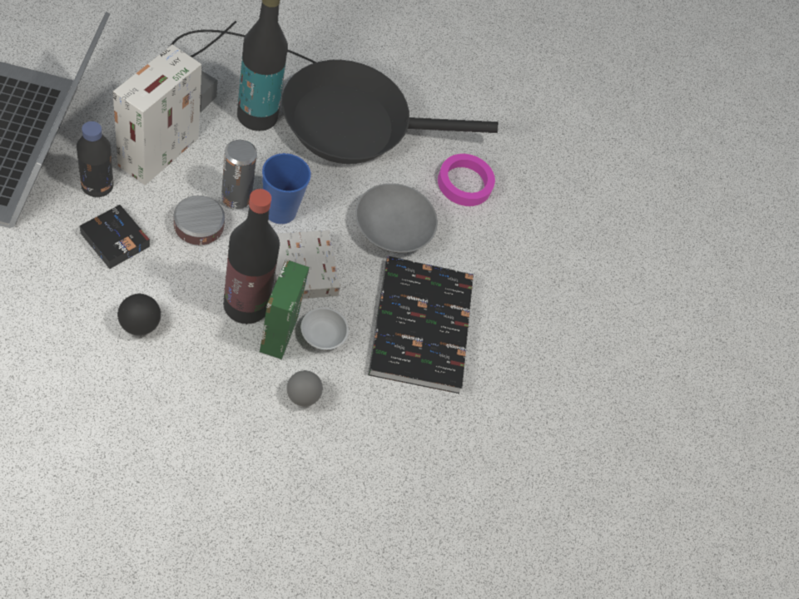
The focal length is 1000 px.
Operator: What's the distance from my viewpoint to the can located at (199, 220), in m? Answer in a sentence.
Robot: The camera's distance to the can located at (199, 220) comes out to 1.68 meters.
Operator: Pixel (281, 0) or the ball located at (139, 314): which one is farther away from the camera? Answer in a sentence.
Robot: For pixel (281, 0) versus the ball located at (139, 314), the deeper object is pixel (281, 0).
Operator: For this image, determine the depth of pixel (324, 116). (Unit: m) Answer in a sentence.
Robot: In this image, the depth of pixel (324, 116) is roughly 1.89 meters.
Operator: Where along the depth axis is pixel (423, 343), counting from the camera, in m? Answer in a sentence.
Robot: The distance between the lens and pixel (423, 343) is 1.66 meters.
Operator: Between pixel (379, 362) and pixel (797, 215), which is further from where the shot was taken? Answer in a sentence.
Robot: Given pixel (797, 215) and pixel (379, 362), the farther one from the lens is pixel (797, 215).
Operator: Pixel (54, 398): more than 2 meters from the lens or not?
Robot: no
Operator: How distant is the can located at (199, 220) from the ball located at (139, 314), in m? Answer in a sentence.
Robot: As the crow flies, the ball located at (139, 314) to the can located at (199, 220) is 0.22 meters.
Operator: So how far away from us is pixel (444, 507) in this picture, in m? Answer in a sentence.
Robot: The distance between the lens and pixel (444, 507) is 1.55 meters.
